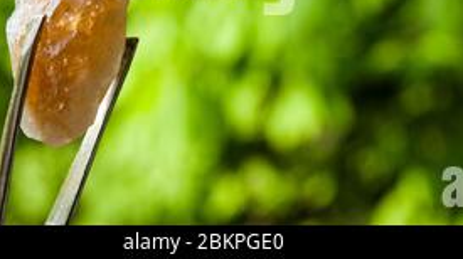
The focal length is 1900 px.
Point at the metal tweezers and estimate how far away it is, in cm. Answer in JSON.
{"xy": [81, 155], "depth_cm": 23.7}
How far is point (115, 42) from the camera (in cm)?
24.1
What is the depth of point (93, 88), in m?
0.238
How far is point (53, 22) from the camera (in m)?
0.239
